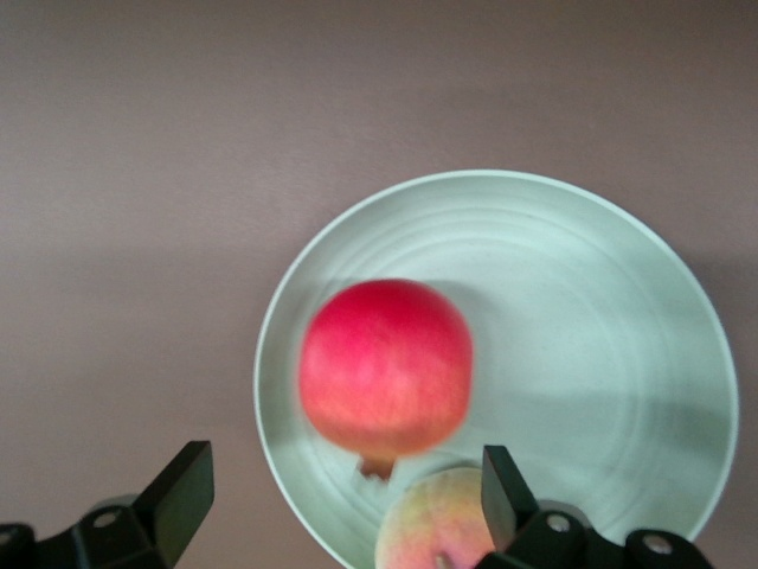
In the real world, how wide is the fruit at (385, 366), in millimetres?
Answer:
78 mm
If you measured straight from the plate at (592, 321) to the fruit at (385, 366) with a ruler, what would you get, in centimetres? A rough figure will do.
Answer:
12 cm
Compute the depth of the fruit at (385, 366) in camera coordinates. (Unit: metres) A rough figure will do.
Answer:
0.18 m
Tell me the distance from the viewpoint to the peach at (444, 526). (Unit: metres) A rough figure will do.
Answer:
0.20 m
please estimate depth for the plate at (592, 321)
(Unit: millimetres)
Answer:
228 mm
